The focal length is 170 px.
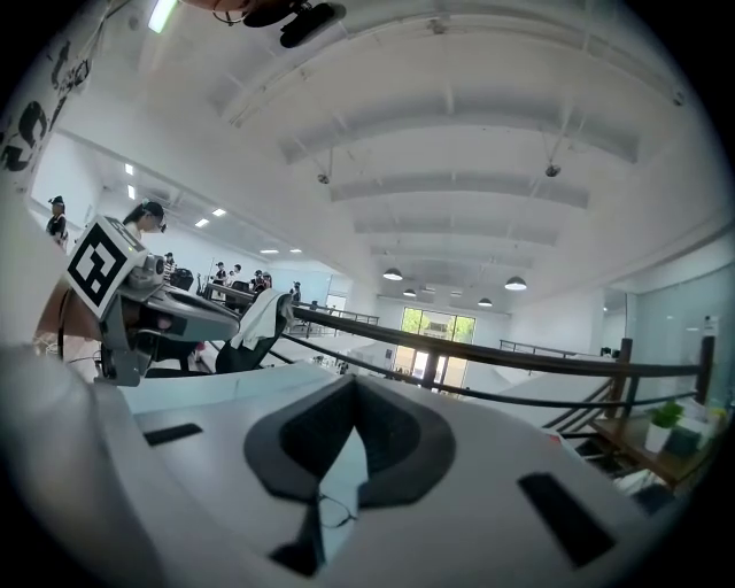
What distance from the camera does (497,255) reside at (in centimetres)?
455.2

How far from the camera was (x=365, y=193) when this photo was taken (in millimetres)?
3702

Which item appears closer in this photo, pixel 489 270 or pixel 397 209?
pixel 397 209

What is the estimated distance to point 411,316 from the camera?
20.521 feet

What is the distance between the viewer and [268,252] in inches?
212.74

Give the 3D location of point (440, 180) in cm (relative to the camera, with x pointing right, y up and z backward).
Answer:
(167.6, 231.8, -304.1)

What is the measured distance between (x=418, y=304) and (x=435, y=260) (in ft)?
5.756

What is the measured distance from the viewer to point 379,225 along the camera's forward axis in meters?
4.974

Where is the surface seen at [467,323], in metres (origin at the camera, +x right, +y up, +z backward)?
(3.860, -1.104, -5.537)

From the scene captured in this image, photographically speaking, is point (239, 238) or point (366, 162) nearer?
point (366, 162)

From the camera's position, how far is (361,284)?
19.824ft

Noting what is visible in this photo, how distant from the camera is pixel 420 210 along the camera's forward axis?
408.9cm

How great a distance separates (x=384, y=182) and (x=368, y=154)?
2.699 ft

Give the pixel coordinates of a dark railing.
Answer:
[518, 369]

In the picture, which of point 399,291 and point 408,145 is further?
point 399,291

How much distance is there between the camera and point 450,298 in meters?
6.055

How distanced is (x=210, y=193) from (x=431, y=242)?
5.428m

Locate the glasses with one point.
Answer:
[334, 508]

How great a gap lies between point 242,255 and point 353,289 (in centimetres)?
391.9
